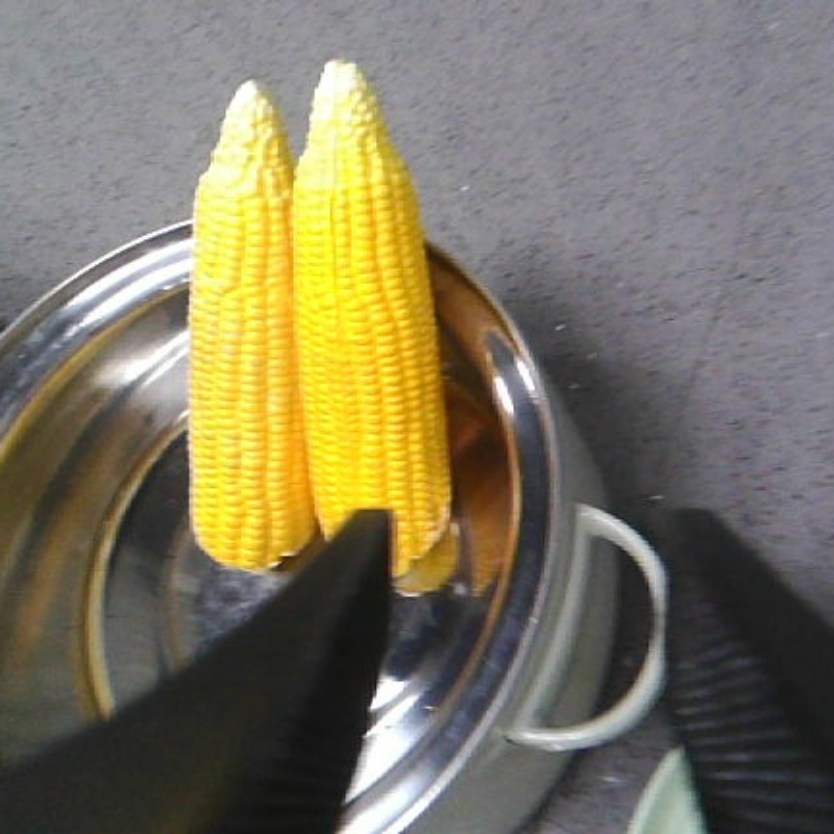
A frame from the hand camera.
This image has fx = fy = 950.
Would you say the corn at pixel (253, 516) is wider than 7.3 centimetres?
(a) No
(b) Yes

(a)

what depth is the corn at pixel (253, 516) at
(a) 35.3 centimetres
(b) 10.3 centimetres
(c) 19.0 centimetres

(a)

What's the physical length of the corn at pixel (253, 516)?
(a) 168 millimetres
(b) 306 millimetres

(a)

